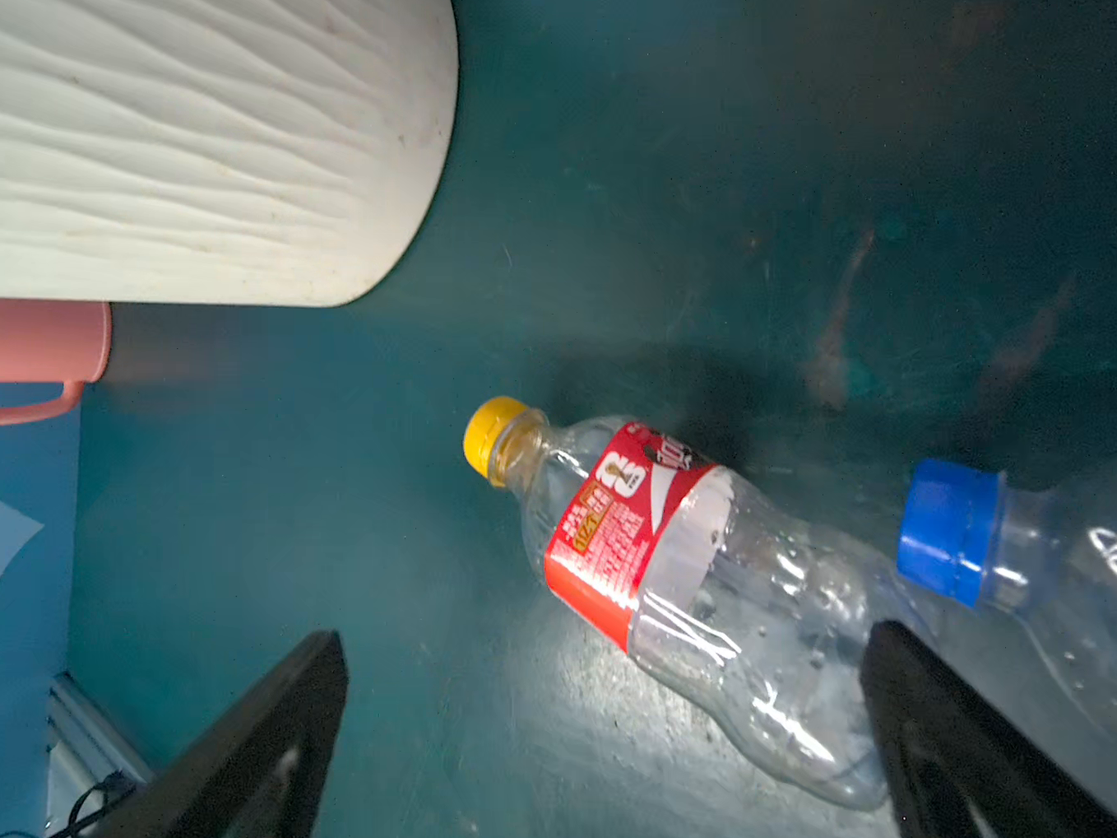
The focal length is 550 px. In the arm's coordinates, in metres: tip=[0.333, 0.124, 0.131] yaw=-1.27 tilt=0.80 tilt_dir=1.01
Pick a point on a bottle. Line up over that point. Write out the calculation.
Bottle: pixel (740, 598)
Spot straight below the gripper: (715, 565)
Offset right in the image ≈ 0.005 m
Offset up in the image ≈ -0.007 m
Image right, in the arm's axes = (cos(yaw), sin(yaw)) = (cos(-1.27), sin(-1.27)) = (0.296, -0.955)
Image up, in the arm's axes = (-sin(yaw), cos(yaw)) = (0.955, 0.296)
Move = offset right · image right + offset up · image up = 0.005 · (0.296, -0.955) + (-0.007) · (0.955, 0.296) = (-0.005, -0.007) m
Goal = tip + move = (0.333, 0.124) + (-0.005, -0.007) = (0.328, 0.117) m
Distance to move = √((-0.005)² + (-0.007)²) = 0.009 m
Lined up to begin with (within 0.02 m)? 0.009 < 0.02, so yes
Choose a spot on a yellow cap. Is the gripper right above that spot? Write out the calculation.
Yellow cap: pixel (493, 416)
Spot straight below the gripper: (715, 565)
Offset right in the image ≈ -0.091 m
Offset up in the image ≈ 0.037 m
Image right, in the arm's axes = (cos(yaw), sin(yaw)) = (cos(-1.27), sin(-1.27)) = (0.296, -0.955)
Image up, in the arm's axes = (-sin(yaw), cos(yaw)) = (0.955, 0.296)
Move = offset right · image right + offset up · image up = -0.091 · (0.296, -0.955) + 0.037 · (0.955, 0.296) = (0.008, 0.098) m
Goal = tip + move = (0.333, 0.124) + (0.008, 0.098) = (0.341, 0.222) m
Distance to move = √(0.008² + 0.098²) = 0.098 m
Lined up (within 0.02 m)? 0.098 ≥ 0.02, so no
